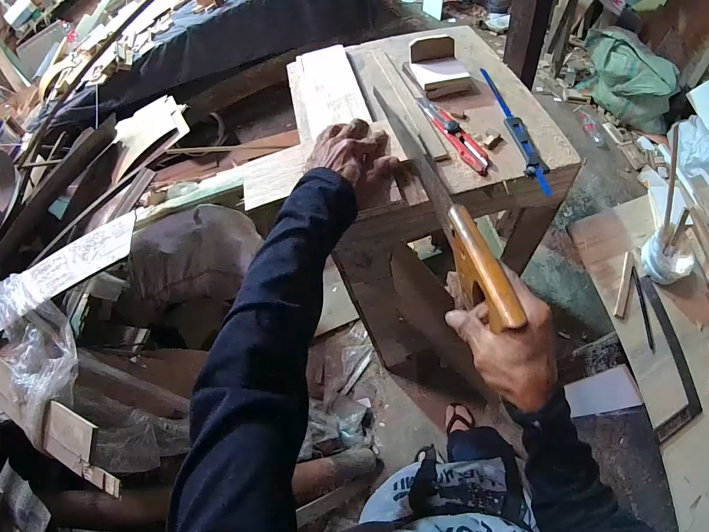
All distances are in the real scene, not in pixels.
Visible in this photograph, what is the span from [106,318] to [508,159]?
1.199m

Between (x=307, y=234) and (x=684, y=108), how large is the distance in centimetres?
227.2

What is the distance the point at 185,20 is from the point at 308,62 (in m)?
1.336

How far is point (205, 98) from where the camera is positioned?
5.780 ft

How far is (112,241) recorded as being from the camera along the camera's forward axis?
632 millimetres

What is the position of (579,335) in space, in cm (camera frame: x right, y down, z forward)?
(90.0, 28.8, 126.1)

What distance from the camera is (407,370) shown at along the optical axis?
1.292 m

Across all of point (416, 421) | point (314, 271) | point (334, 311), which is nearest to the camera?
point (314, 271)

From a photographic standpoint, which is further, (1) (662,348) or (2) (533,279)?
(2) (533,279)

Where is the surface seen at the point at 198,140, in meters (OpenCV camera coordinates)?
(-0.867, -0.673, 1.790)

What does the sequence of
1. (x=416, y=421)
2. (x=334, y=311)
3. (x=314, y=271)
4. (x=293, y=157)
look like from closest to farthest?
(x=314, y=271)
(x=293, y=157)
(x=416, y=421)
(x=334, y=311)

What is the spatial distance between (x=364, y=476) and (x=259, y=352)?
1.045 m

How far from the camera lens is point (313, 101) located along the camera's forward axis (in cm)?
56.0

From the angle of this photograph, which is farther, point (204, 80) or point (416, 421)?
point (204, 80)

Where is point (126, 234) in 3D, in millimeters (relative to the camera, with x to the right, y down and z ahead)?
(-468, -62, 642)

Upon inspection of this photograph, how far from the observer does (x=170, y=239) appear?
1.168 m

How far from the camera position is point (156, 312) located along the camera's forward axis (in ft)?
3.885

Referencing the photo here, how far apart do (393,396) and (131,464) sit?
3.081 feet

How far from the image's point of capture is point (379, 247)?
545mm

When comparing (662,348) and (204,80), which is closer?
(662,348)

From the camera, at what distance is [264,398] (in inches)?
10.95

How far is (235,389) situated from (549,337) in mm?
259

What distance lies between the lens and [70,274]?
1.977ft
